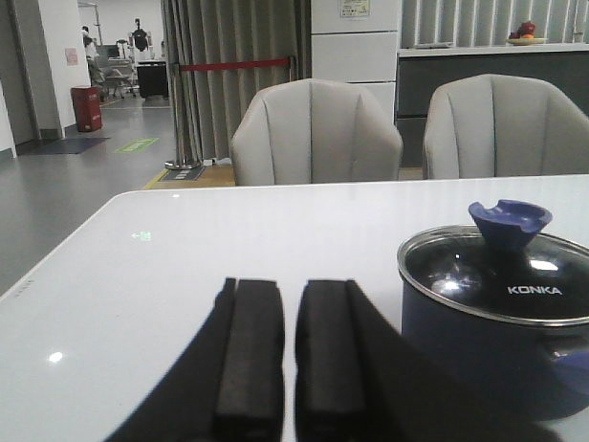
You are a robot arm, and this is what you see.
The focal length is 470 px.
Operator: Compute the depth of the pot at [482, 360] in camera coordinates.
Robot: 334 mm
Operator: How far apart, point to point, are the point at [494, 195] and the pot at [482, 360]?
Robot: 561 mm
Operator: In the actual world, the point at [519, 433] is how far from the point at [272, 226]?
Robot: 657 mm
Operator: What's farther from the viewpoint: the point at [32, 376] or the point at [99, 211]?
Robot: the point at [99, 211]
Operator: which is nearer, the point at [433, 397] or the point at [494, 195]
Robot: the point at [433, 397]
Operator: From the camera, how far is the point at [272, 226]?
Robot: 728 mm
